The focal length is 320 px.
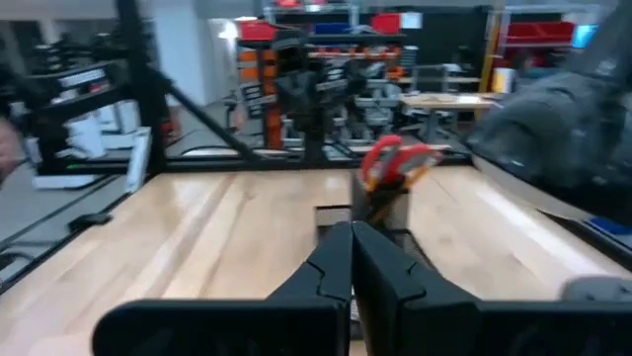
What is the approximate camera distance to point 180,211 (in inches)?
21.57

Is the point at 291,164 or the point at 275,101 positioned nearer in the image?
the point at 275,101

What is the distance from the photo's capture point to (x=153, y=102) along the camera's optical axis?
0.675 m

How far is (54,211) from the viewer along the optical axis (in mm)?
2432

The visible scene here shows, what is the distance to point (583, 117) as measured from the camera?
209mm

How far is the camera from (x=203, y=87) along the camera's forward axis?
4476mm

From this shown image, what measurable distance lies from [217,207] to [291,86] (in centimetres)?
24.3

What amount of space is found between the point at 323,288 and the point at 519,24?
4.377m

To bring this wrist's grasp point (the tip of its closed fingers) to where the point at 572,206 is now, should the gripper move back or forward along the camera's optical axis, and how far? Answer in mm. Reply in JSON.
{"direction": "forward", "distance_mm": 90}

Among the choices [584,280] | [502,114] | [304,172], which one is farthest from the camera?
[304,172]

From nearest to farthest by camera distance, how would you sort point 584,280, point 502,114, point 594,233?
point 502,114 → point 584,280 → point 594,233

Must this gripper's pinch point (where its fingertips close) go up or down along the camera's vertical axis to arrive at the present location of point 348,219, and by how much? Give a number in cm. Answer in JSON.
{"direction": "down", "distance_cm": 3.8}

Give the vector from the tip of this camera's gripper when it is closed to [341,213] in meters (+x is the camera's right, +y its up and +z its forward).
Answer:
(0.023, -0.030, 0.349)

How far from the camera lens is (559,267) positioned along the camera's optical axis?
1.263ft

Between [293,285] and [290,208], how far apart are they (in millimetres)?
490

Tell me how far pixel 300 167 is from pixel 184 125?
3245 mm

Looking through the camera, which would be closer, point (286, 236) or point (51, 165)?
point (286, 236)

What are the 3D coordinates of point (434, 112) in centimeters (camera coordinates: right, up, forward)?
(89.1, 51.5, 244.8)

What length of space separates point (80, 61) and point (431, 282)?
3.593 meters

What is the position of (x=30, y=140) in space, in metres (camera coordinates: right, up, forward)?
(-0.638, 0.085, 0.701)

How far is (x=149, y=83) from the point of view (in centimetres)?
66.1

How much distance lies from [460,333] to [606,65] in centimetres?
25.6

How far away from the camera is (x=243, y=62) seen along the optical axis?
2.621 metres

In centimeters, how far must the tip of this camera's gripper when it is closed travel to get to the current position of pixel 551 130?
19.0

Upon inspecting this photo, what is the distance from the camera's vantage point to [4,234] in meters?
2.118

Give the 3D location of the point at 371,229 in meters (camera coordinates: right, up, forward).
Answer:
(0.016, -0.015, 0.094)

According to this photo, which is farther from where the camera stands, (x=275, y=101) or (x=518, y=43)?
(x=518, y=43)
